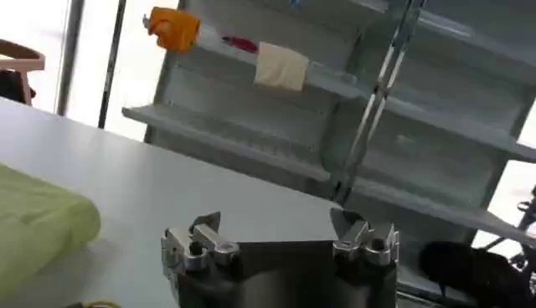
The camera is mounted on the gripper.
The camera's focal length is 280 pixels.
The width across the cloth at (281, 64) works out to 19 centimeters.
